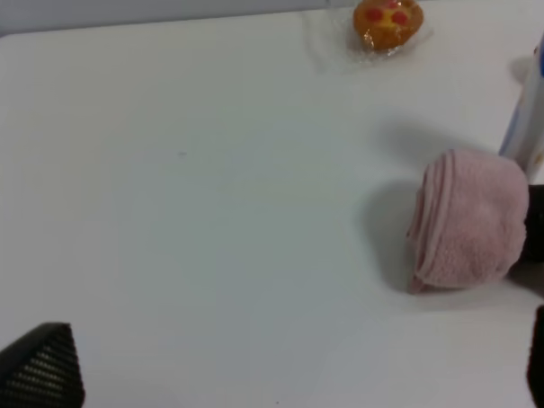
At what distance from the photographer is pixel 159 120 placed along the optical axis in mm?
506

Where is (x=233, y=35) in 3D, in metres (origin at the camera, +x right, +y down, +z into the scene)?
(-0.041, -0.180, 0.588)

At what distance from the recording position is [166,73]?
55.0 cm

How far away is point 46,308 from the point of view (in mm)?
381

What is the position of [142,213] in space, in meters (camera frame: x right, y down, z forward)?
(-0.103, 0.008, 0.435)

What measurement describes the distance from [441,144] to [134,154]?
0.267m

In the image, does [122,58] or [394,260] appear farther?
[122,58]

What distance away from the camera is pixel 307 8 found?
594mm

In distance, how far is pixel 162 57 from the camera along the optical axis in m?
0.568

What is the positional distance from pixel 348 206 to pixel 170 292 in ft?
0.506

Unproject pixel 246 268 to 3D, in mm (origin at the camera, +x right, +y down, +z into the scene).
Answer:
(-18, 47, 399)

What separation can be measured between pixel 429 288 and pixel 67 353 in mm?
313

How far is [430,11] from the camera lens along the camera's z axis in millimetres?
601

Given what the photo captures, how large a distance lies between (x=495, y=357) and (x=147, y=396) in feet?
0.728

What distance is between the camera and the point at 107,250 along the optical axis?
41.3 centimetres

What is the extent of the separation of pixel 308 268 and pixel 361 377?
0.088 m

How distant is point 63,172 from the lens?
0.466 m

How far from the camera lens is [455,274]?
0.353 m

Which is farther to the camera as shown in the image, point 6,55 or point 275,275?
point 6,55

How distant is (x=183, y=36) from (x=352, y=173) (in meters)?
0.259

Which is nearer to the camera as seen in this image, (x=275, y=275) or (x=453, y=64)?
(x=275, y=275)
